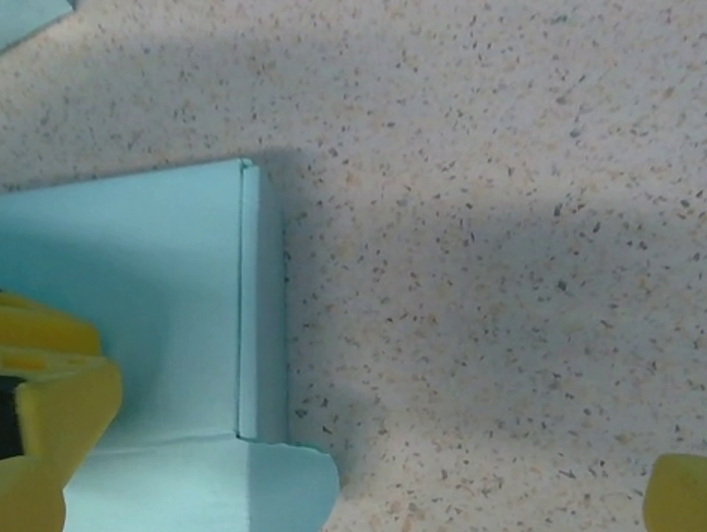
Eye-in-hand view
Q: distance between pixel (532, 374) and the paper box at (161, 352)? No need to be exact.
Approx. 13cm
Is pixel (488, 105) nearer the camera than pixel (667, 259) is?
No
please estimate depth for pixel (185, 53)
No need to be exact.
Approx. 30cm
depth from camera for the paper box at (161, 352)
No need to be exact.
Approx. 20cm
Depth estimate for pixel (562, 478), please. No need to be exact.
Approx. 20cm
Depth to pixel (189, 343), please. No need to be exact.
Approx. 19cm
